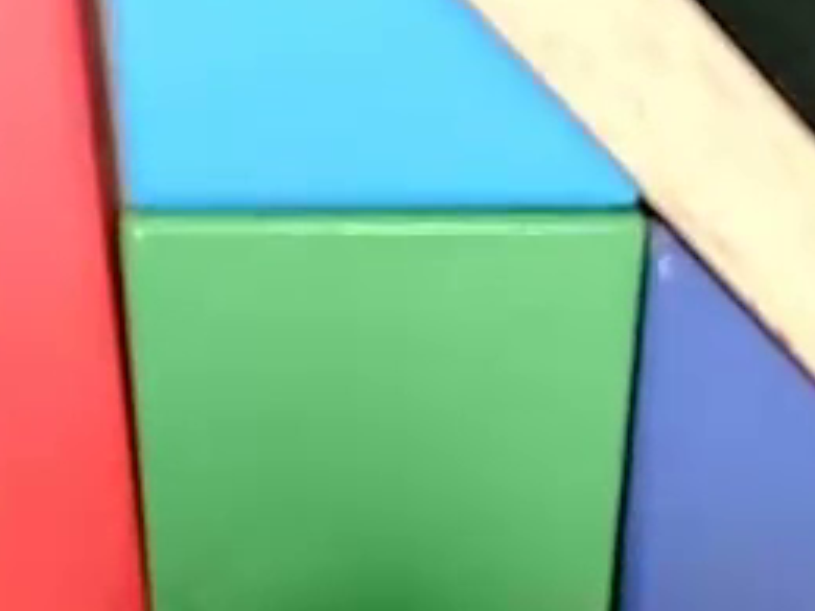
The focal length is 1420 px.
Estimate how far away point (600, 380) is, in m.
0.115
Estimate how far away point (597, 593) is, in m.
0.124
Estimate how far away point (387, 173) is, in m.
0.110
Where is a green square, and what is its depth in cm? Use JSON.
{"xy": [387, 424], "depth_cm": 11.8}
